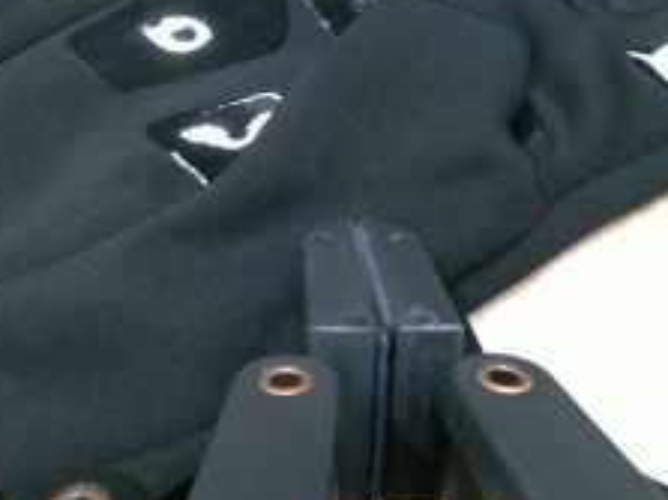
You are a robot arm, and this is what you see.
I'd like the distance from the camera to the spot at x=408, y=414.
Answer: ~7.7 centimeters.
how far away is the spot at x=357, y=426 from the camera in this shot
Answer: ~7.7 centimeters.
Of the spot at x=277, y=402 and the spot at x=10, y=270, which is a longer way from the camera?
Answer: The spot at x=10, y=270.
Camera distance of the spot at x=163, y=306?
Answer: ~11.0 centimeters.
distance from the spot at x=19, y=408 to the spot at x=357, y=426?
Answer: ~6.1 centimeters.
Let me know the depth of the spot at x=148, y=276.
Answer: ~11.2 centimeters.
